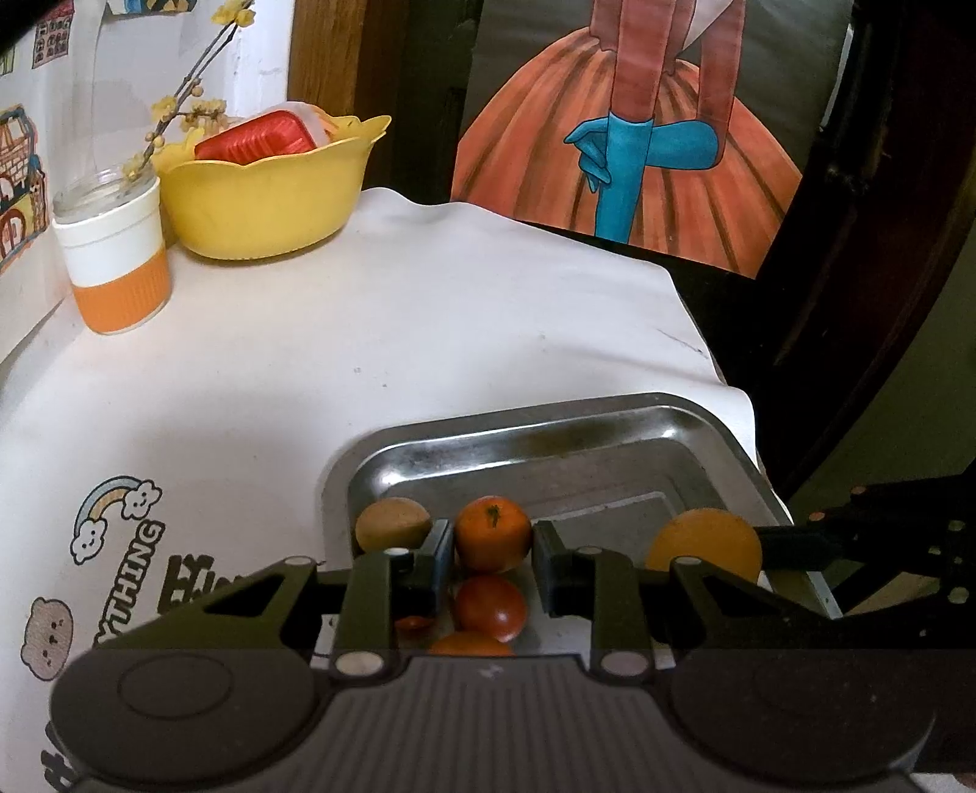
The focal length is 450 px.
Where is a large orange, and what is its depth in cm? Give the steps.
Location: (493, 529)
Opposite edges: (492, 496), (492, 572)
Size in the image = 572 - 496 = 76 px
True size ≈ 2.7 cm
Depth = focal length × true size / size in the image = 450 × 2.7 / 76 = 16.0 cm
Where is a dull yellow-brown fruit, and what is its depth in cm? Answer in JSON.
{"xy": [394, 521], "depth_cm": 15.4}
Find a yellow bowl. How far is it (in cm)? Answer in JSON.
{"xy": [276, 205], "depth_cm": 26.0}
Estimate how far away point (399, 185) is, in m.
0.63
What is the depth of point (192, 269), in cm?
29.4
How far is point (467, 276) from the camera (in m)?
0.34
